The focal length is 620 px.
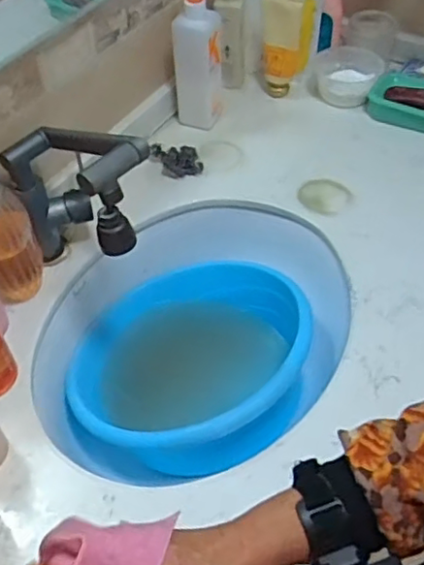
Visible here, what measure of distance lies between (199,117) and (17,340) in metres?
0.49

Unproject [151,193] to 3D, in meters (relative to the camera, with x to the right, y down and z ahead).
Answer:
(-0.089, -0.132, 0.907)

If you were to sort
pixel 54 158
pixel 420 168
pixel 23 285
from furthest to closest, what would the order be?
pixel 420 168, pixel 54 158, pixel 23 285

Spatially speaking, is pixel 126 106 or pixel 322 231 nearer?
pixel 322 231

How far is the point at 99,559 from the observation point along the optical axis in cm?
39.9

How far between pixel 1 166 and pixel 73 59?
18.8 cm

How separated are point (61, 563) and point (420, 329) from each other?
0.49 m

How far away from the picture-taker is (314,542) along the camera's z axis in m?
0.43

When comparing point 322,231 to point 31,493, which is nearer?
point 31,493

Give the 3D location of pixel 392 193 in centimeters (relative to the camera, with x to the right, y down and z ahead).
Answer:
(26.7, -13.3, 91.0)

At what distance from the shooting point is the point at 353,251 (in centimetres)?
81.5

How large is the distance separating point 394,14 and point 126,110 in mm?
494

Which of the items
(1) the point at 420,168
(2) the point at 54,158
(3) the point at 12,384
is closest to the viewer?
(3) the point at 12,384

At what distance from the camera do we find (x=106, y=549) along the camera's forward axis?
0.41 metres

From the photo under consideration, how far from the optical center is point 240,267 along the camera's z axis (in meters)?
0.88

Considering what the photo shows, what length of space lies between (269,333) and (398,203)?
0.900 feet

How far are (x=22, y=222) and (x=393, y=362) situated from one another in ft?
1.50

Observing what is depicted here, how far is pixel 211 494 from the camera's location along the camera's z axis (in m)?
0.61

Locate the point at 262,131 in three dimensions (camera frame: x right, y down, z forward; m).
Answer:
(0.083, -0.248, 0.998)

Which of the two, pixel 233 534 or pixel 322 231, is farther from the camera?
pixel 322 231

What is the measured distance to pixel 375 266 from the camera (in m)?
0.80

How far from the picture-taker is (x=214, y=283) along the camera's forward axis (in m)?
0.92

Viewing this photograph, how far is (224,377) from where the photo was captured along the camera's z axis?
0.95 metres
